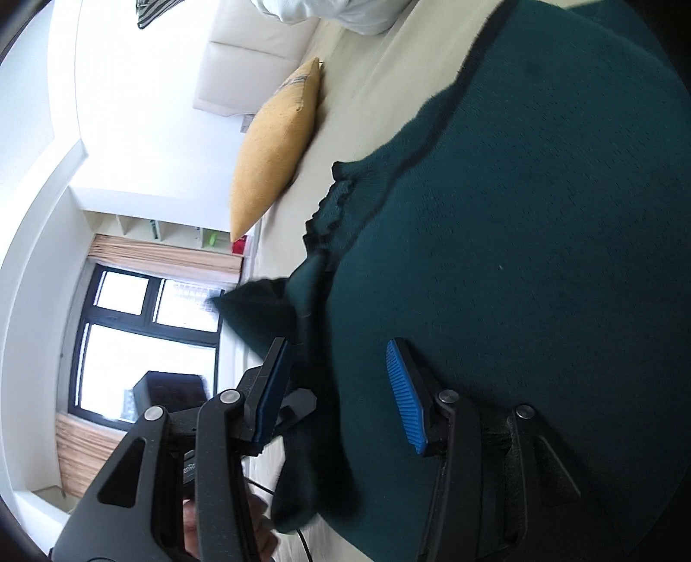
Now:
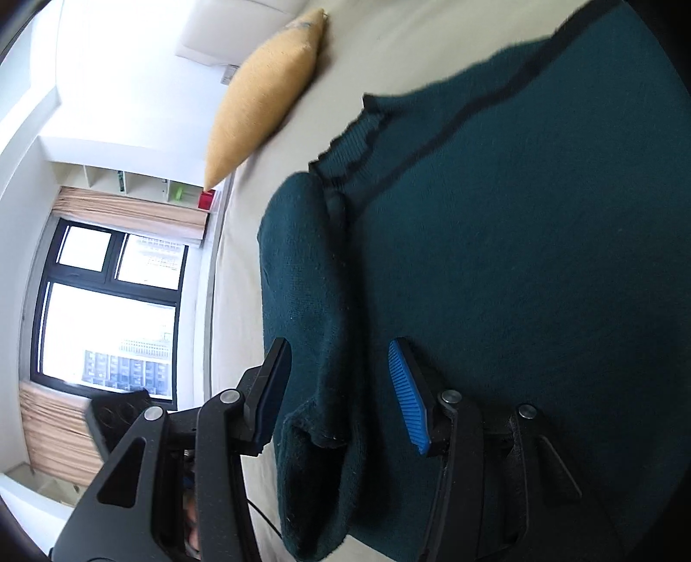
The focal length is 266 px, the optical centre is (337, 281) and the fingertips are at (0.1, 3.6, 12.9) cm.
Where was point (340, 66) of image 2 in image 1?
[331, 121]
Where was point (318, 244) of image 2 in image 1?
[312, 286]
